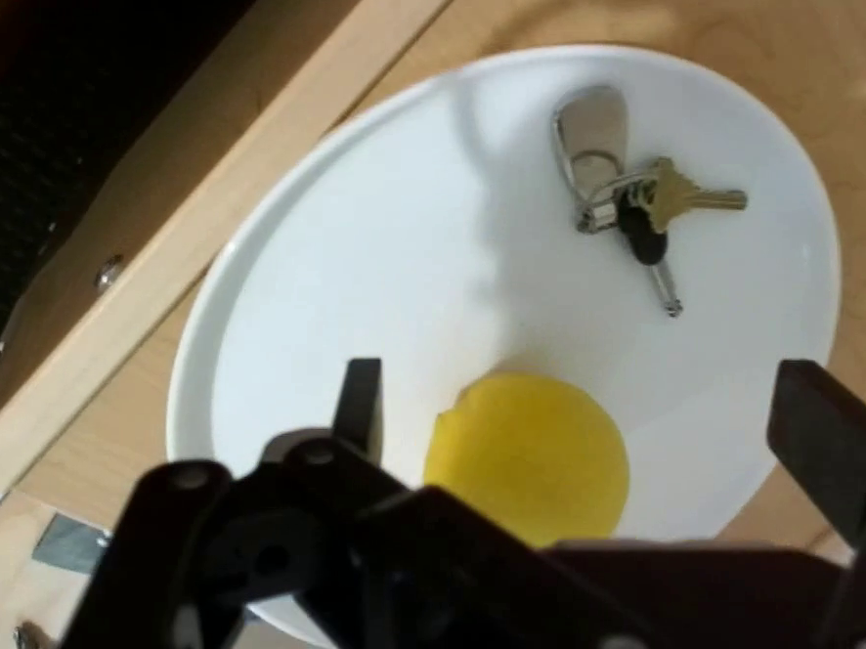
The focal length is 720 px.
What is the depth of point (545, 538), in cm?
22.3
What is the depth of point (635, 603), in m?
0.082
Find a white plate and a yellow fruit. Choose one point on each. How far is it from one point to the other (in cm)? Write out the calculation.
White plate: pixel (411, 259), depth ≈ 24.1 cm
Yellow fruit: pixel (528, 450), depth ≈ 22.8 cm
Difference in the image plane ≈ 7.2 cm
Depth difference = 24.1 - 22.8 = 1.3 cm
Total distance = √(difference in the image plane² + depth difference²) = √(7.2² + 1.3²) = 7.3 cm
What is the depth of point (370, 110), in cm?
20.2
